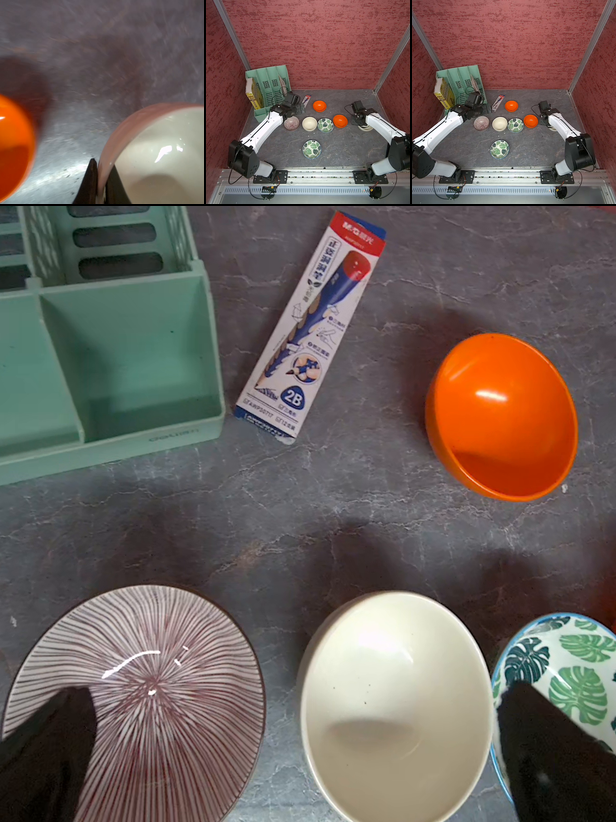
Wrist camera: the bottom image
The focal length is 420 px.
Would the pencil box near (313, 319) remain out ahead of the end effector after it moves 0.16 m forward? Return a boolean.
True
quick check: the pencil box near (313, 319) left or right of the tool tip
Right.
